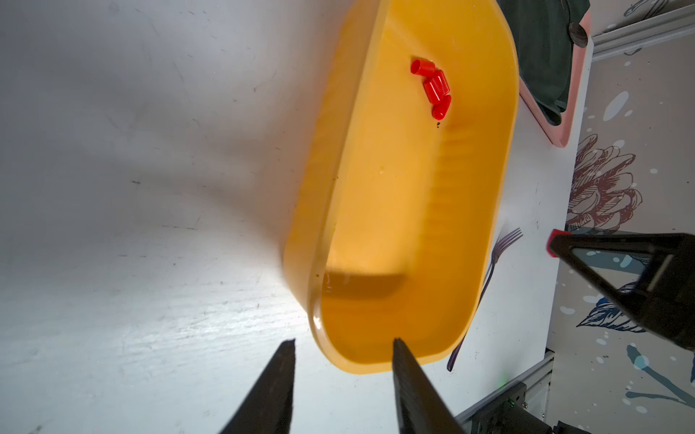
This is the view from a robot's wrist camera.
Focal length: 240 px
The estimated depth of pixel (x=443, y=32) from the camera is eight inches.
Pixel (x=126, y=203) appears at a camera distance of five inches.
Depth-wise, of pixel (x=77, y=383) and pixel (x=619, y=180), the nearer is pixel (x=77, y=383).
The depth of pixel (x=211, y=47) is five inches.
